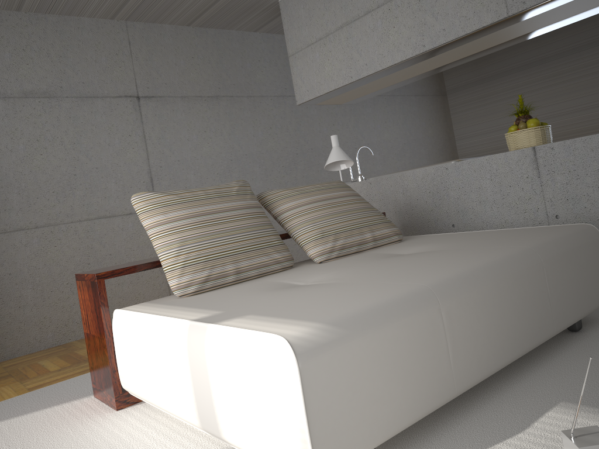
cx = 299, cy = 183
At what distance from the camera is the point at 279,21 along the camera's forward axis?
636 centimetres

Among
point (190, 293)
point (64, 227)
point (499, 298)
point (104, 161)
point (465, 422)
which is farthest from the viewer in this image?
point (104, 161)

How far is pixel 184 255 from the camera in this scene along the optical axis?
2729mm

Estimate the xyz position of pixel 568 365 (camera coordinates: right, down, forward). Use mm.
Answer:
(1172, 795, 2250)

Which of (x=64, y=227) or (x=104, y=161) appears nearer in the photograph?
(x=64, y=227)

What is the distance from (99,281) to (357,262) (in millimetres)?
1379

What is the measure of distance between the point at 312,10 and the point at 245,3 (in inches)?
32.1

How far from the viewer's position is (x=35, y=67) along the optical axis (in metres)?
4.92

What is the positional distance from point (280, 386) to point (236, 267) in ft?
4.45

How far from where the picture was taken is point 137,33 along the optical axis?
18.3ft

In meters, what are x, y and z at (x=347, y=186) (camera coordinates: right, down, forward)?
(0.35, 0.03, 3.77)

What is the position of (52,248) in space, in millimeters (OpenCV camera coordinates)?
(-2288, 608, 4787)

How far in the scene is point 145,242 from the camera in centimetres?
533

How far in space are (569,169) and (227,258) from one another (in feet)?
7.77

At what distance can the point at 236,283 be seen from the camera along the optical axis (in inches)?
112

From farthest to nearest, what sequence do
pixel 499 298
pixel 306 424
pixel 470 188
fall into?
pixel 470 188 → pixel 499 298 → pixel 306 424

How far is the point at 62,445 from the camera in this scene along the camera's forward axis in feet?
7.66

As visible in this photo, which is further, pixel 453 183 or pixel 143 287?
pixel 143 287

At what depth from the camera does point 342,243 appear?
3.20 metres

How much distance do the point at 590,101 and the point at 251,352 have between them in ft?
23.4

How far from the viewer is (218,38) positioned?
6220 millimetres

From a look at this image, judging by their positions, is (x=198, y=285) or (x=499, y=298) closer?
(x=499, y=298)

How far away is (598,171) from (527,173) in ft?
1.55
